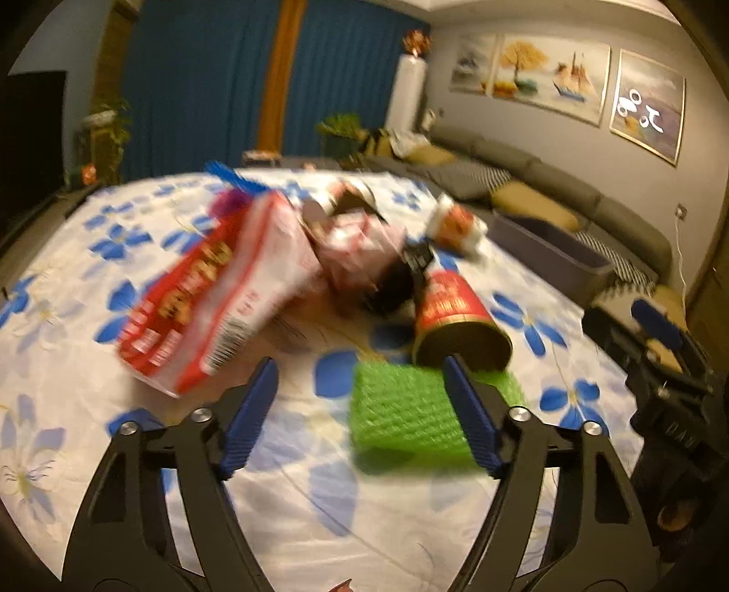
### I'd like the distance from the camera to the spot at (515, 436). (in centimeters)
6.3 cm.

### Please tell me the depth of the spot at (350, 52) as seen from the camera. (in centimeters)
238.8 cm.

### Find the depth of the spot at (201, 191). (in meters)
0.427 m.

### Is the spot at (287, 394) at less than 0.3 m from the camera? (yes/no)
Yes.

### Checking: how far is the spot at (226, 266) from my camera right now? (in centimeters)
17.0 cm.

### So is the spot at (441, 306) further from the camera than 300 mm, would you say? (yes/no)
No.

